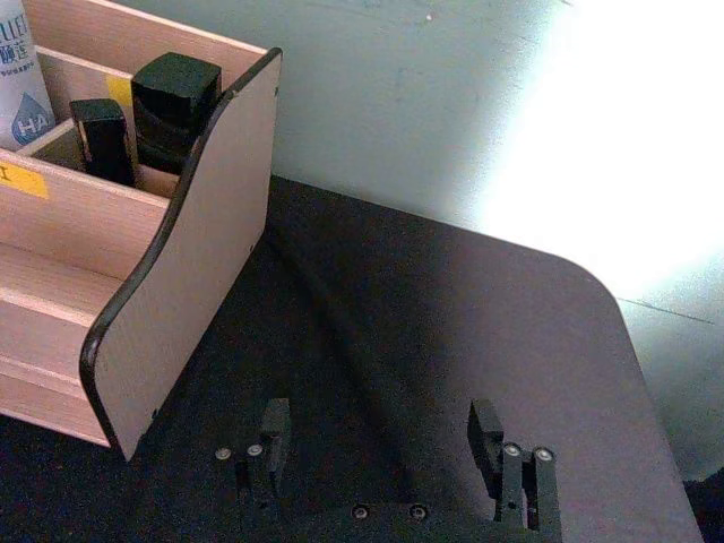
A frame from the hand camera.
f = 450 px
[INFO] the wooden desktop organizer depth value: 0.23 m
